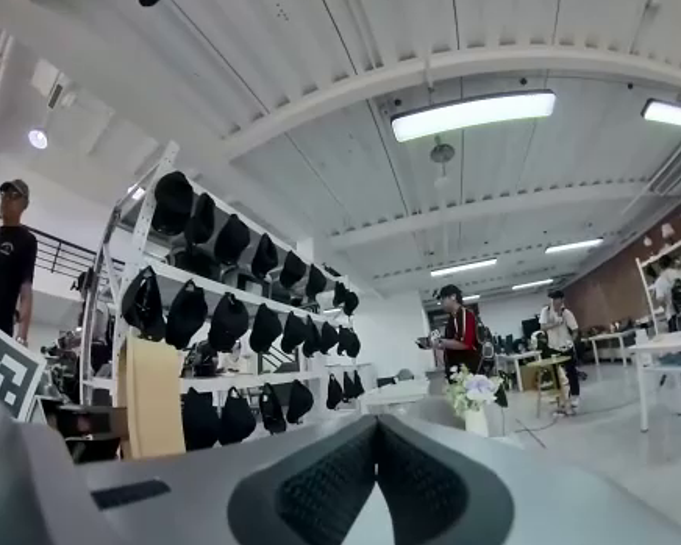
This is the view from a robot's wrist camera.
(1) Which one's nearer, point (x=366, y=266) or point (x=266, y=100)?
1: point (x=366, y=266) 2: point (x=266, y=100)
Solution: 2: point (x=266, y=100)
(2) distance from camera to point (x=349, y=202)?
1: 2.75 meters 2: 5.20 meters 3: 9.84 meters
Solution: 1: 2.75 meters
(3) Of the two, point (x=158, y=280) and point (x=430, y=203), which is closest to the camera?
1: point (x=158, y=280) 2: point (x=430, y=203)
Solution: 1: point (x=158, y=280)
(4) What's the z-distance of point (x=322, y=206) from the camera?
1: 4.48 meters 2: 2.80 meters
Solution: 2: 2.80 meters
(5) how far point (x=158, y=280) from point (x=349, y=202)
1: 2.26 meters 2: 1.04 meters
Solution: 1: 2.26 meters
(6) Quick one: depth of point (x=569, y=200)?
1: 1.45 meters 2: 2.14 meters 3: 0.99 meters 4: 3.15 meters
Solution: 2: 2.14 meters
